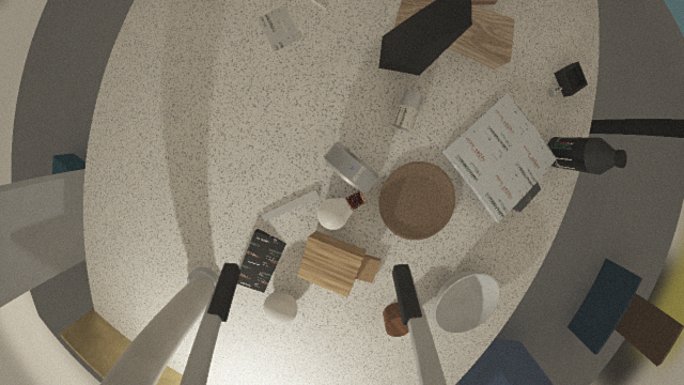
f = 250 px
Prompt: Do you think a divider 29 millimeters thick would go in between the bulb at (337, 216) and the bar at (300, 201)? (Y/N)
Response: N.

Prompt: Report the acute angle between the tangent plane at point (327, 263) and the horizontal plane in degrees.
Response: 13 deg.

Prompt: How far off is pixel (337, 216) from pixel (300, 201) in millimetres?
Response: 79 millimeters.

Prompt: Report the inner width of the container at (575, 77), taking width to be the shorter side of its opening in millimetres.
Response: 44 millimeters.

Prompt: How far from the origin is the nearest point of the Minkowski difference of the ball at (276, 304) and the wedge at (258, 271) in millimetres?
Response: 20 millimeters.

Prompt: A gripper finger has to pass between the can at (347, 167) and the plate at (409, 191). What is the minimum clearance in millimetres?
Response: 26 millimeters.

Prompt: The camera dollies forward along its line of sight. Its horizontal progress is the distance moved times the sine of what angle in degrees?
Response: 10 deg.

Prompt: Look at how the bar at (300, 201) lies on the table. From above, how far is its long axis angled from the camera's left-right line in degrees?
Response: 25 deg.

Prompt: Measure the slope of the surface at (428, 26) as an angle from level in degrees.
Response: 71 deg.

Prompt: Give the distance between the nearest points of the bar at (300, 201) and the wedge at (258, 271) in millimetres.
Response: 21 millimeters.

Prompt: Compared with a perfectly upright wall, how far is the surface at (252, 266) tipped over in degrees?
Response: 74 deg.

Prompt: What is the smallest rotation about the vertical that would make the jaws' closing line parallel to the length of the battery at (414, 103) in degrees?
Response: 70 deg.

